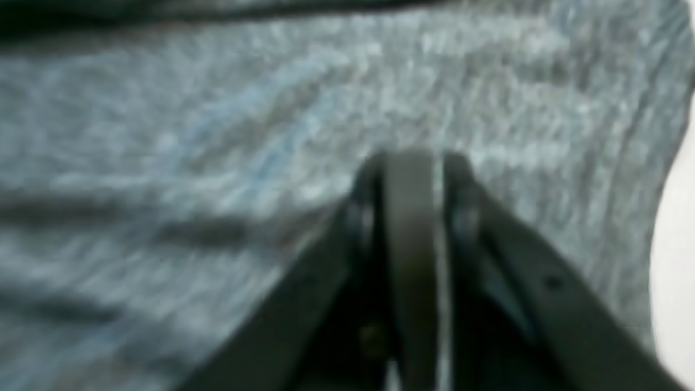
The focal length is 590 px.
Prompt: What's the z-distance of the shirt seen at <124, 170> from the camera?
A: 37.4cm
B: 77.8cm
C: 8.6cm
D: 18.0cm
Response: D

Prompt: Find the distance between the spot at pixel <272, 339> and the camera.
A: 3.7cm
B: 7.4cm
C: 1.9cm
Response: B

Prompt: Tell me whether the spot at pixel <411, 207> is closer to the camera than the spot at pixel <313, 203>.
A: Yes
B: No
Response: A

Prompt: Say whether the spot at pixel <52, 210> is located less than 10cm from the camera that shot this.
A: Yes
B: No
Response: B

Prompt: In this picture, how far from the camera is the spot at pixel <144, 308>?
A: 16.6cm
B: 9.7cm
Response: A

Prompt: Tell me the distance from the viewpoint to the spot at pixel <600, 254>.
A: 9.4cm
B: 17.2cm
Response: B

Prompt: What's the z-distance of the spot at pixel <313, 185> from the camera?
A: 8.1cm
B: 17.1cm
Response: B

